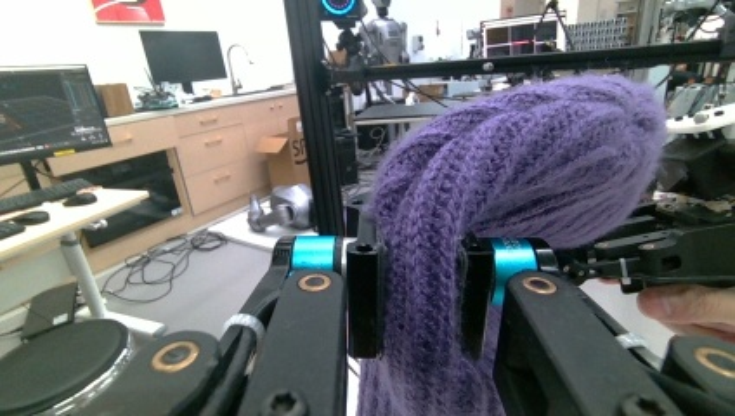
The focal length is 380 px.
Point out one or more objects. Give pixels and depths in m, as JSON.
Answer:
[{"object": "round black stool", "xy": [59, 368], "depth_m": 0.868}, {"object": "computer screen", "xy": [47, 108], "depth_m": 1.364}, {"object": "black metal post", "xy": [312, 111], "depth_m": 1.222}, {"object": "purple knit hat", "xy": [520, 174], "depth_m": 0.089}]

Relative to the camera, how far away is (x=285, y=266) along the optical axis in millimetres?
87

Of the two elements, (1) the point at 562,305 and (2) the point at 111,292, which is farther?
(2) the point at 111,292

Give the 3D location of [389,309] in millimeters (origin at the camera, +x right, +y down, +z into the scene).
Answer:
(6, 24, 88)

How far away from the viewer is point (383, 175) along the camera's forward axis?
0.095 meters

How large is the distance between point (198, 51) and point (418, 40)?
2760mm

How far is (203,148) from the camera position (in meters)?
2.613

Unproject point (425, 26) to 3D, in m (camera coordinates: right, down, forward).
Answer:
(0.746, -2.239, 4.656)

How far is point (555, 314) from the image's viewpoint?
64mm

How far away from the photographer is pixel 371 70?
3.628 ft

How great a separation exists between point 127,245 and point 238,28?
2017mm

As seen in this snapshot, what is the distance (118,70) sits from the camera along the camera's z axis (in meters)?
2.549

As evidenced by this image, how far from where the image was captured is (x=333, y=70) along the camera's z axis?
3.820 ft

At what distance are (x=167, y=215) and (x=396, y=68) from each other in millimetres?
2043

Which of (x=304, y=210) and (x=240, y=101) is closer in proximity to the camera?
(x=304, y=210)

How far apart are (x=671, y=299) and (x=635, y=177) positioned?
0.563 feet

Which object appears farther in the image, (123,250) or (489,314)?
(123,250)

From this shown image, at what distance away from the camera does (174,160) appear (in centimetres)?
245.0
